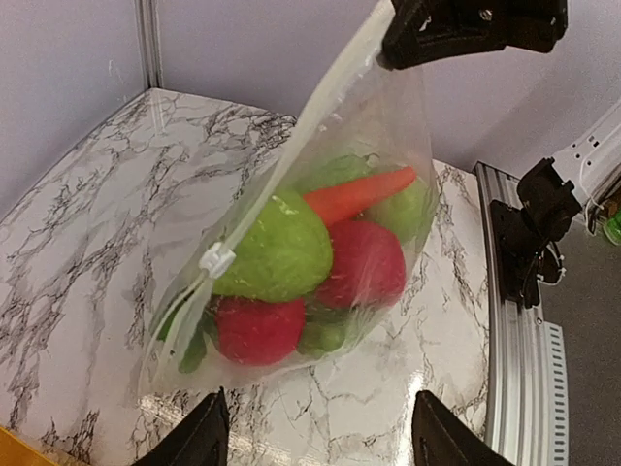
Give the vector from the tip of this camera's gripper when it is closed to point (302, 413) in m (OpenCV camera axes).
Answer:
(-0.014, 0.109, 0.184)

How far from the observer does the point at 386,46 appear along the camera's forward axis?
4.39 inches

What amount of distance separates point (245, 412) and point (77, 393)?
17.5cm

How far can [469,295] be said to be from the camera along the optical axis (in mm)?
389

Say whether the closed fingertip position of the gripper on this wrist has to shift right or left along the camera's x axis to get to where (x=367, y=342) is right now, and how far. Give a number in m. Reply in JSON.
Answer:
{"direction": "right", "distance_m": 0.052}

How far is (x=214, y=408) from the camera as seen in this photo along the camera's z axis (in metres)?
0.08

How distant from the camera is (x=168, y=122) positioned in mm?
528

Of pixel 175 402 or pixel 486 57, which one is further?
pixel 486 57

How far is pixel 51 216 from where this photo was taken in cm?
36.4

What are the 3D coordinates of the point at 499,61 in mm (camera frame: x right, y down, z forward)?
(309, -301, 440)

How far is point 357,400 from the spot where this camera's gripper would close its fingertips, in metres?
0.23

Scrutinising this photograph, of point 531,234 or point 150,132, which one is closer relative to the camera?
point 531,234

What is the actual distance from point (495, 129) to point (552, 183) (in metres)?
0.25

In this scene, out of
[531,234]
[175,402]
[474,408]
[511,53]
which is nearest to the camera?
[175,402]

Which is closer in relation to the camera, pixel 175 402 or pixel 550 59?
pixel 175 402

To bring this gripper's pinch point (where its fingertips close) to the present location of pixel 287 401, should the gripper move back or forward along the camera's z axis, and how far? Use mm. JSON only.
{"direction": "forward", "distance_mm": 190}

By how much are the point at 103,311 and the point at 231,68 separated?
50.7 centimetres

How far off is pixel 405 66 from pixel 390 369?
0.943 feet

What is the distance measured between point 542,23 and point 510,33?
0.065 feet

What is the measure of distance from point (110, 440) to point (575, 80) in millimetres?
825

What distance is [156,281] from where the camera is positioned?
0.34 metres

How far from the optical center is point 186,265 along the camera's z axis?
1.150ft

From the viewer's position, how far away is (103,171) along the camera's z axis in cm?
43.2

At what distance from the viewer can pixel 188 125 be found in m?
0.53

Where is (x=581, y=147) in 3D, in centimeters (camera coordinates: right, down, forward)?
(33.2, -11.6, 30.7)

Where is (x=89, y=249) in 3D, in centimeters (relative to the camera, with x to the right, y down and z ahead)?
(-28.6, 1.3, 34.5)

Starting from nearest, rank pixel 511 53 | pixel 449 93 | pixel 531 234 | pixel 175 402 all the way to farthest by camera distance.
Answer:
pixel 175 402
pixel 531 234
pixel 511 53
pixel 449 93
